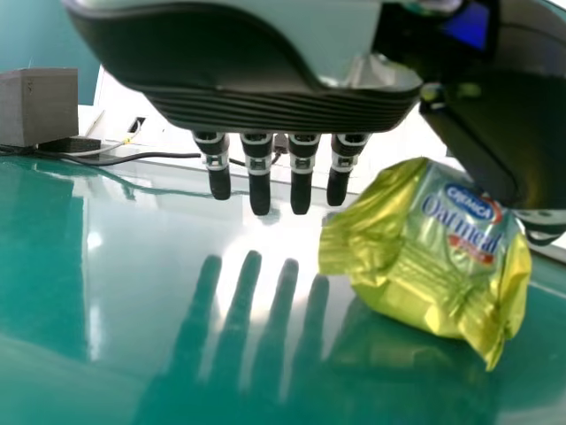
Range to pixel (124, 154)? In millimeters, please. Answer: Its depth is about 415mm.
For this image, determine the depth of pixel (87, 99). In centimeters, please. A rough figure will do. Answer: Its depth is about 49cm.
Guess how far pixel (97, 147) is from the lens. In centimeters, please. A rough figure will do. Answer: Approximately 40cm.
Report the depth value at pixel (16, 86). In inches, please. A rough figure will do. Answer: Pixel (16, 86) sits about 12in away.
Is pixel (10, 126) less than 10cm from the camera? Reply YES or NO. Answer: NO
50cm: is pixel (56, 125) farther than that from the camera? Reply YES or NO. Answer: NO
